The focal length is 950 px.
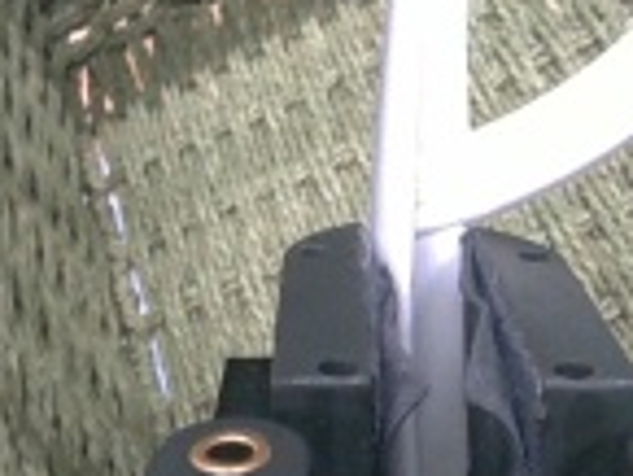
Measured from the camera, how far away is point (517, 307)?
0.291 ft

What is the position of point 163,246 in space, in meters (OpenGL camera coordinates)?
(-0.044, -0.003, -0.276)

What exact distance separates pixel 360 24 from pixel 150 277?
102 millimetres

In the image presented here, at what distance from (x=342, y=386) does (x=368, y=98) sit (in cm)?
21.2

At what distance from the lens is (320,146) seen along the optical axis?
0.918 feet

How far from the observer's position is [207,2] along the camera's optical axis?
322 mm

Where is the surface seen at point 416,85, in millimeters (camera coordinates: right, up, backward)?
(11, 16, -100)

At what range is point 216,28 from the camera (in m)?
0.315

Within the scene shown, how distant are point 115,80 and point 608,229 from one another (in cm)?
16.6

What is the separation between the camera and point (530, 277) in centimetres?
9.4

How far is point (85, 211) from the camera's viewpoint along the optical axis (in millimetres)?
271

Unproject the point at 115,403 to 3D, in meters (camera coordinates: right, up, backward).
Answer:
(-0.049, -0.041, -0.230)

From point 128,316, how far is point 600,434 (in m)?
0.201

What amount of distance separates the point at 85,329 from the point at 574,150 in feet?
0.523

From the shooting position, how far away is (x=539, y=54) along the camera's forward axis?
0.276m

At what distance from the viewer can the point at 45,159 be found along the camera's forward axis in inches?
10.08

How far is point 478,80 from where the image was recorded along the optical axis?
0.277m

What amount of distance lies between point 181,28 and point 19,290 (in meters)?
0.141
